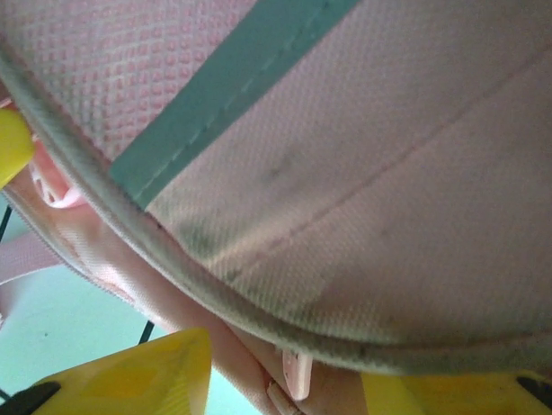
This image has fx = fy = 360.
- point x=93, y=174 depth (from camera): 7.4 cm
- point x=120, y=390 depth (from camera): 7.1 cm
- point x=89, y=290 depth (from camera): 17.5 cm
